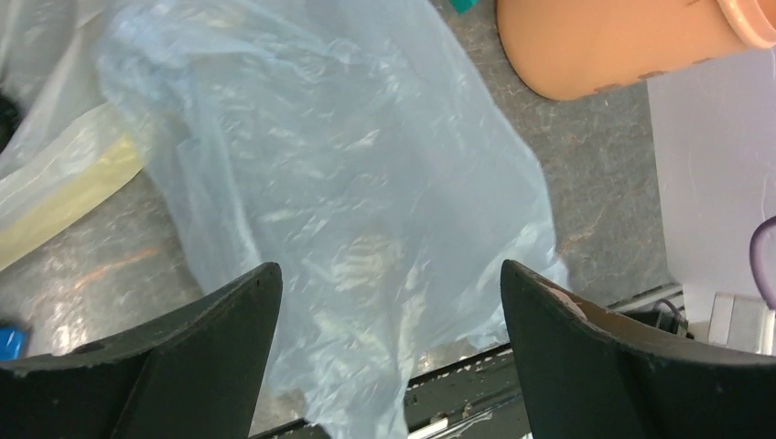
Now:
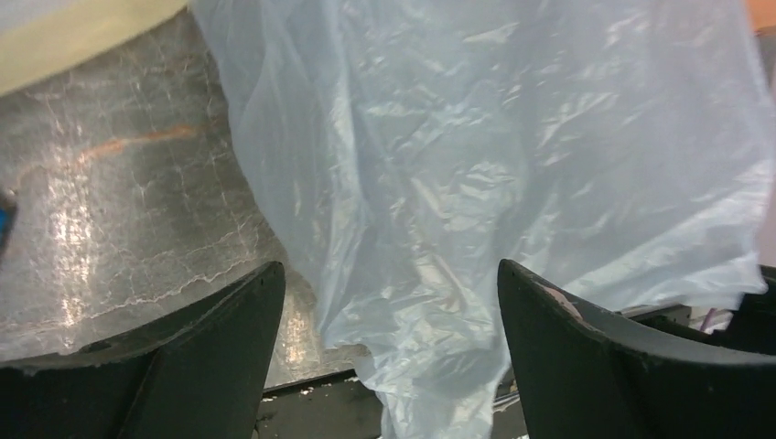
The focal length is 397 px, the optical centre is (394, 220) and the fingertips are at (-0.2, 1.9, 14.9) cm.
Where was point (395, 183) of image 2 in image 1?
[290, 265]
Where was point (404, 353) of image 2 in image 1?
[329, 388]
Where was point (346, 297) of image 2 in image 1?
[277, 352]
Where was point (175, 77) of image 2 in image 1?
[139, 216]
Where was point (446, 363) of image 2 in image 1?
[365, 391]
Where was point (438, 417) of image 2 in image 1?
[367, 435]
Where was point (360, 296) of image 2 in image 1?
[285, 349]
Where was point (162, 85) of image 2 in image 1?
[130, 223]
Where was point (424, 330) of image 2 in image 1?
[339, 367]
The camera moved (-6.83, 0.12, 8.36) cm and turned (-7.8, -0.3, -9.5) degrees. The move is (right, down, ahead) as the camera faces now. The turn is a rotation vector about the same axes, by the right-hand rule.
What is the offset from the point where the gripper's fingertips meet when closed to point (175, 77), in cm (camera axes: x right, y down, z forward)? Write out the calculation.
Match in image 1: (139, 216)
Lens distortion: small
Without the rotation = (139, 216) rotated by (7.8, 0.3, 9.5) degrees = (146, 119)
Shift in y = 119 − 77 = 42 px
Pixels from centre = 119 − 220 = -101 px
Depth = (focal length × move down − pixels from centre × move ahead) / shift = (397 × 0.12 − (-101) × 8.36) / 42 = (47.64 − (-844.36)) / 42 = 892 / 42 = 21.2 cm
Right of the camera ≈ -11.8 cm
Down from the camera ≈ -7.8 cm
From the fingertips = (right, down, depth) − fingertips = (-11.8, -7.8, 21.2) − (-0.2, 1.9, 14.9) = (-11.6, -9.7, 6.3) cm
Between the fingers? no
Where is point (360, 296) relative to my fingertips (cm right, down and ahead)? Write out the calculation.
Match in image 1: (285, 349)
Lens distortion: small
Without the rotation = (285, 349) rotated by (7.8, 0.3, 9.5) degrees = (276, 273)
Shift in x = 276 − 360 = -84 px
Pixels from centre = 276 − 394 = -118 px
Depth = (focal length × move right − pixels from centre × move ahead) / shift = (397 × (-6.83) − (-118) × 8.36) / (-84) = (-2711.51 − (-986.48)) / (-84) = -1725.03 / (-84) = 20.5 cm
Right of the camera = (x − centre x) × depth / focal length = (360 − 394) × 20.5 / 397 = -1.8 cm
Down from the camera = (y − centre y) × depth / focal length = (296 − 220) × 20.5 / 397 = 3.9 cm
From the fingertips = (right, down, depth) − fingertips = (-1.8, 3.9, 20.5) − (-0.2, 1.9, 14.9) = (-1.6, 2.0, 5.6) cm
Between the fingers? no
